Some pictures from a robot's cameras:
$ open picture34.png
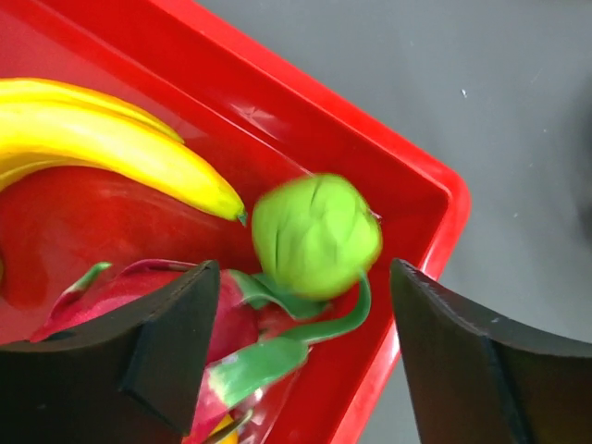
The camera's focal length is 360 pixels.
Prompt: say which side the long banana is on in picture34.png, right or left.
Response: Left.

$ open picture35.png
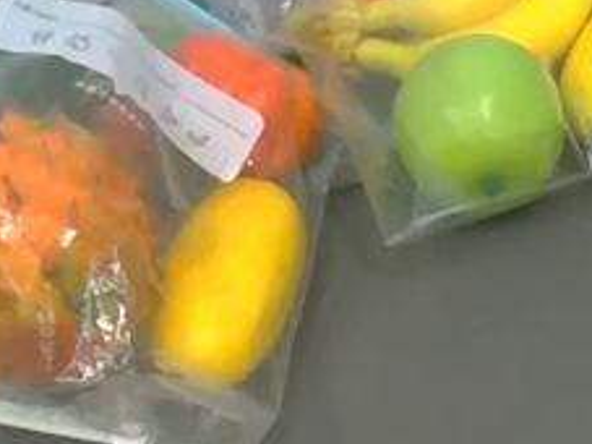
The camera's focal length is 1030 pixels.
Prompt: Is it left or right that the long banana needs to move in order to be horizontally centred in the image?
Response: Left.

